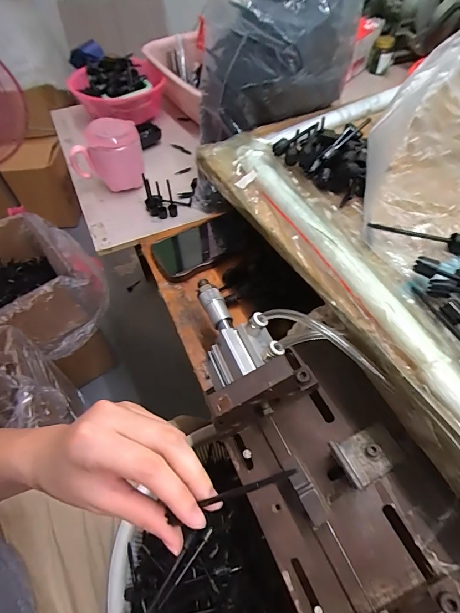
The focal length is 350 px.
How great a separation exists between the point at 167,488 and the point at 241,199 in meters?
0.279

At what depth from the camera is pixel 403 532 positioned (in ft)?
0.864

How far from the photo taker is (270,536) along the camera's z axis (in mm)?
288

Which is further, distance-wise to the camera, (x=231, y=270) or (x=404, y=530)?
(x=231, y=270)

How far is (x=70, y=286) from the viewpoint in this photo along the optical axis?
2.852 ft

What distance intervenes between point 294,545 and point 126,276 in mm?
1326

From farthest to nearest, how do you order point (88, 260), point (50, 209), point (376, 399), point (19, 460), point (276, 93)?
1. point (50, 209)
2. point (88, 260)
3. point (276, 93)
4. point (376, 399)
5. point (19, 460)

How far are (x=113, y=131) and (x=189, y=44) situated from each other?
45.1 centimetres

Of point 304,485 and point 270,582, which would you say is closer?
point 304,485

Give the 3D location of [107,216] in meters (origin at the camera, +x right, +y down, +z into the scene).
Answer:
(-0.197, -0.144, 0.564)

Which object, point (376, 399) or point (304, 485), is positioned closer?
point (304, 485)

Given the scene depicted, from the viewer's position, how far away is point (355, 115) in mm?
438

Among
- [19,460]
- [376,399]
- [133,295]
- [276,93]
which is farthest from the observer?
[133,295]

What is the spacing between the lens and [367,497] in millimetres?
280

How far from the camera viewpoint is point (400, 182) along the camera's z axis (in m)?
0.376

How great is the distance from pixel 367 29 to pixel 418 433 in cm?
90.1

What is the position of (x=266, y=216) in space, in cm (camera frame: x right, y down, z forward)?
(3.6, -8.9, 34.7)

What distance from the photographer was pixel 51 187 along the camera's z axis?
142.2 cm

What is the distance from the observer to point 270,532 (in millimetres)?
289

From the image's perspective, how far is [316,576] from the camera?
10.54 inches

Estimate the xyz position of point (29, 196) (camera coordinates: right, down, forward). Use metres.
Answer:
(-0.859, -0.470, 1.495)

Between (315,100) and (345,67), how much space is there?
0.171 feet

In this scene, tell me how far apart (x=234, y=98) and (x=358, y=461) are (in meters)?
0.433
